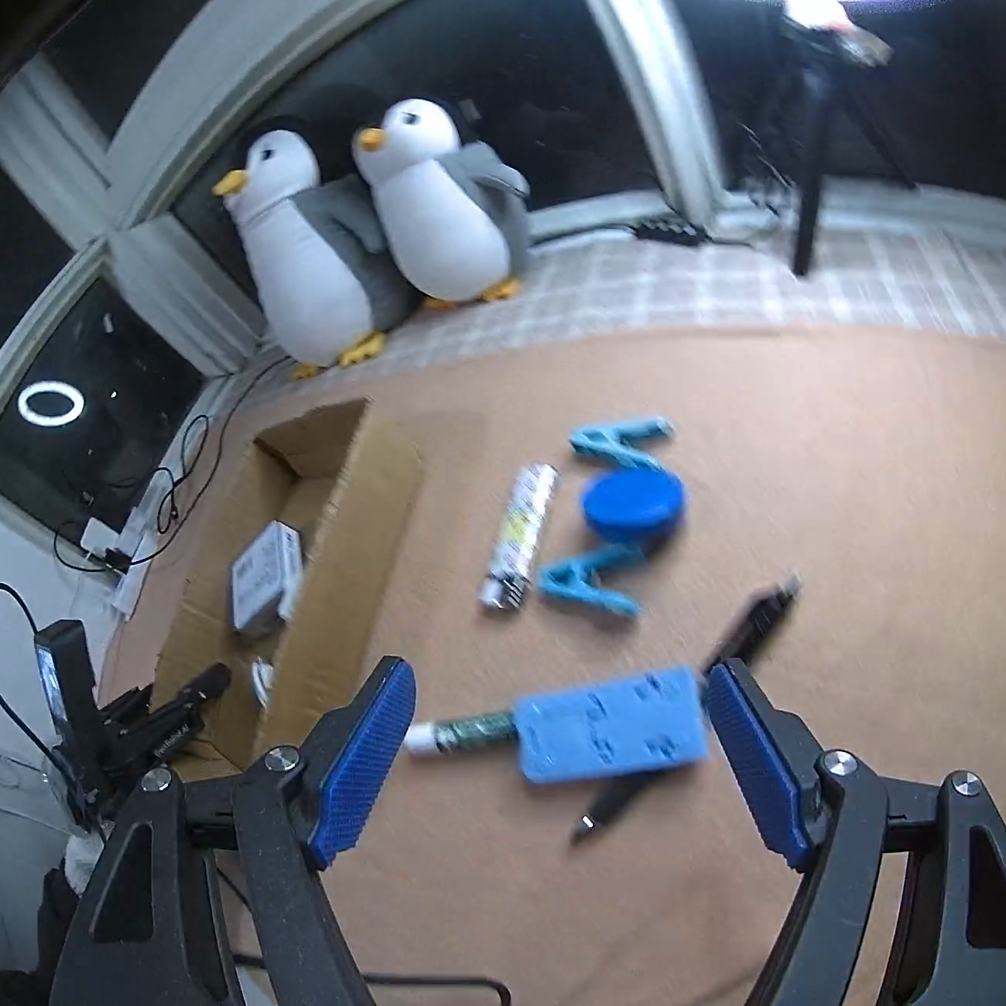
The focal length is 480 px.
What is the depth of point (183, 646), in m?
0.273
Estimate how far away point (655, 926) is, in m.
0.146
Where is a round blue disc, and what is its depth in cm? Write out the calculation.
Position in the image: (634, 504)
Edge pixels: (580, 504), (684, 507)
Size in pixels = √((684 - 580)² + (507 - 504)²) = 104 px
Real size ≈ 4.8 cm
Depth = focal length × real size / size in pixels = 480 × 4.8 / 104 = 22.2 cm
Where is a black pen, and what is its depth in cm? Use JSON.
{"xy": [751, 618], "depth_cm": 18.6}
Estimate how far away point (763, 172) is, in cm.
30.2
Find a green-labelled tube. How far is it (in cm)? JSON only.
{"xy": [466, 734], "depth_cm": 20.3}
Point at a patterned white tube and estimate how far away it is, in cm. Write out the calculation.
Position in the image: (521, 533)
Edge pixels: (498, 610), (541, 463)
Size in pixels = √((541 - 498)² + (610 - 463)²) = 153 px
Real size ≈ 8.4 cm
Depth = focal length × real size / size in pixels = 480 × 8.4 / 153 = 26.4 cm
